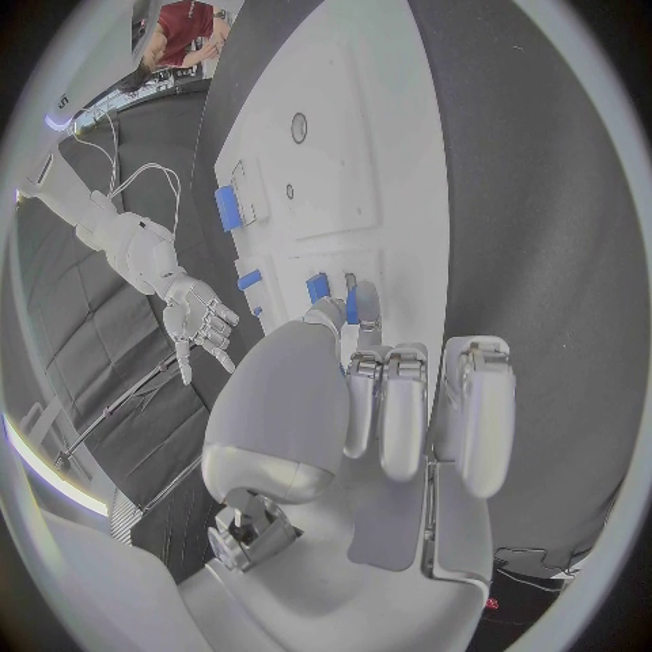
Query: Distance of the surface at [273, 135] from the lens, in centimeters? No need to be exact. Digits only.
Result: 15
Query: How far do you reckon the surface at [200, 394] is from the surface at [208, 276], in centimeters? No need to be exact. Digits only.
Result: 65
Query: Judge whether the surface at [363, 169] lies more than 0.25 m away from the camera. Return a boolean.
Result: false
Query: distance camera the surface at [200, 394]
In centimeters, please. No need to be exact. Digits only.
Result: 105
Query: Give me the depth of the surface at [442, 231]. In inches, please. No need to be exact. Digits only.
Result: 4
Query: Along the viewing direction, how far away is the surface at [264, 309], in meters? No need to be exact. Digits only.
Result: 0.33
